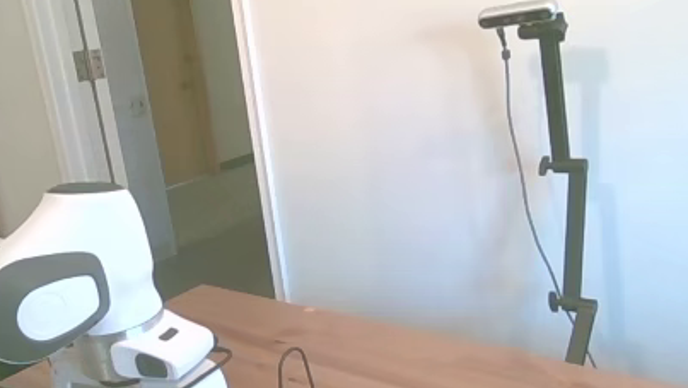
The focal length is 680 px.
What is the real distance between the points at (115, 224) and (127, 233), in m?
0.01
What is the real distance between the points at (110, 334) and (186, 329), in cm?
7.1
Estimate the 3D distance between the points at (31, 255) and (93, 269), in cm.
4.9
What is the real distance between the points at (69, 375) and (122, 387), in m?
0.08
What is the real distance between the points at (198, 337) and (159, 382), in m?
0.05
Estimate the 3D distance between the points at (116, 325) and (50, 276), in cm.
9.4
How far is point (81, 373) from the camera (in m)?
0.67
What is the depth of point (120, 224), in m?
0.59
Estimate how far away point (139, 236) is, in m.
0.61
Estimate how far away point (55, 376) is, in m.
0.69
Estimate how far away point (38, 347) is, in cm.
53.2
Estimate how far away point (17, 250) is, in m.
0.54
